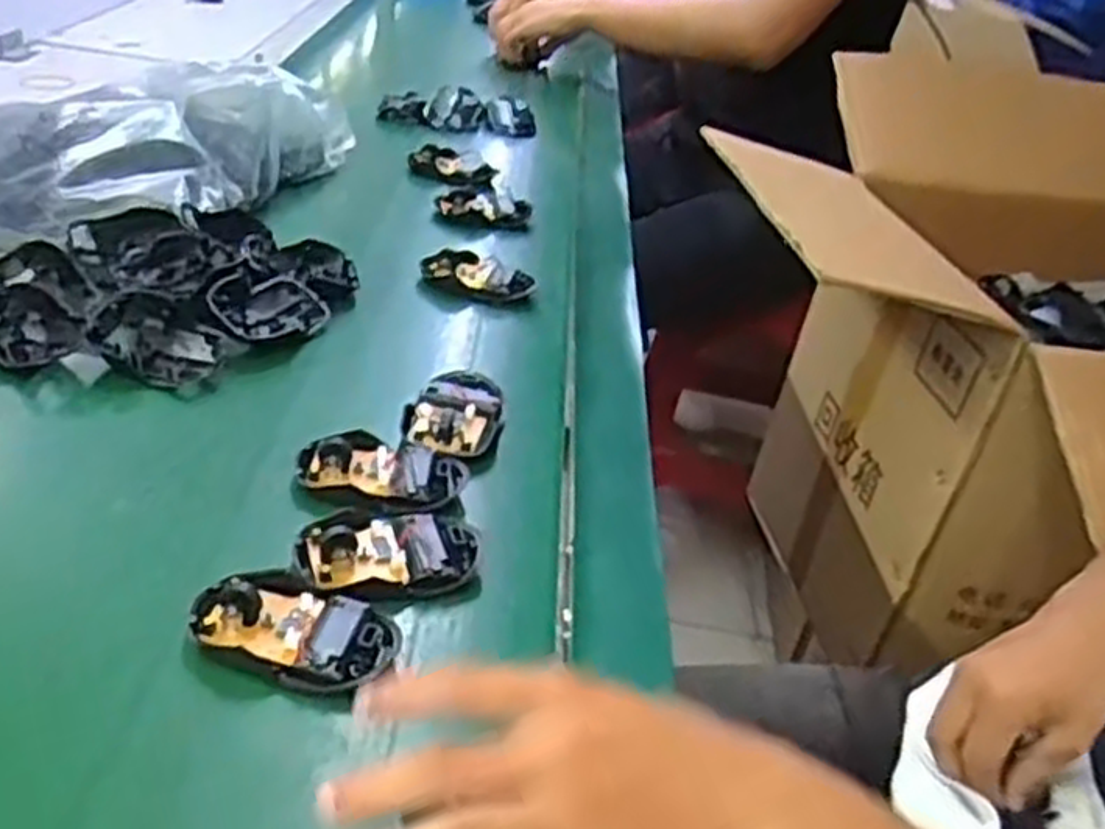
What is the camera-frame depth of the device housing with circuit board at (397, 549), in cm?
55.1
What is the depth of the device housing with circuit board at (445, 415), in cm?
68.3
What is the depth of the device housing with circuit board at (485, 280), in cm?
86.7
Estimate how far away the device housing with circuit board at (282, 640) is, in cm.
49.5
